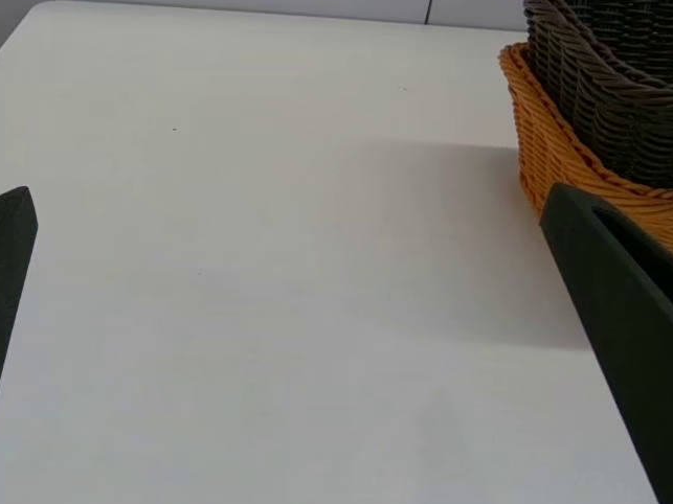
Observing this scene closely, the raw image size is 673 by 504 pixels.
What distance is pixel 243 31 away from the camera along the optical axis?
65.8 cm

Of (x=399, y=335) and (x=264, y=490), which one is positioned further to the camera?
(x=399, y=335)

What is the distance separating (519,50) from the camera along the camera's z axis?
480mm

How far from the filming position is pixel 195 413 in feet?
1.055

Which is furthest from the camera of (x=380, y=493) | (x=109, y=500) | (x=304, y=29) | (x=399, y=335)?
(x=304, y=29)

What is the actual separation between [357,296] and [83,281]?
159 mm

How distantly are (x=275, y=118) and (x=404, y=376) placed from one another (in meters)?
0.263

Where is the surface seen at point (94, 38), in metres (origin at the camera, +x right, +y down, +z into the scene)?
(-0.227, -0.201, 0.603)

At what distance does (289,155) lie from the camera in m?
0.504

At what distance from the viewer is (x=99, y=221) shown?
1.362ft

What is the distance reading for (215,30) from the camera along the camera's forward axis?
25.57 inches

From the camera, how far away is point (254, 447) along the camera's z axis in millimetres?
315

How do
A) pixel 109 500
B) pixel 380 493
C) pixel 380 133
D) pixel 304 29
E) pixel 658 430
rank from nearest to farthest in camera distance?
pixel 658 430 → pixel 109 500 → pixel 380 493 → pixel 380 133 → pixel 304 29

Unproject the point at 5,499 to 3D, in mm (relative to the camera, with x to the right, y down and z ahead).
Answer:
(-140, 105, 272)

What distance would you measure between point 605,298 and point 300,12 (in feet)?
2.145

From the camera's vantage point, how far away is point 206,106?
1.772 feet

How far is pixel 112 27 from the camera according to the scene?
62.7 centimetres

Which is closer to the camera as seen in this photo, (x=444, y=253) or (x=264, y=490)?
(x=264, y=490)

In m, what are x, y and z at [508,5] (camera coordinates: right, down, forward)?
(0.176, -0.257, 0.722)

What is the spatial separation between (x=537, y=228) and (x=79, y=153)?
325 mm

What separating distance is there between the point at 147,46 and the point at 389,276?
1.137ft

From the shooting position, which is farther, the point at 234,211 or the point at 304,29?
the point at 304,29
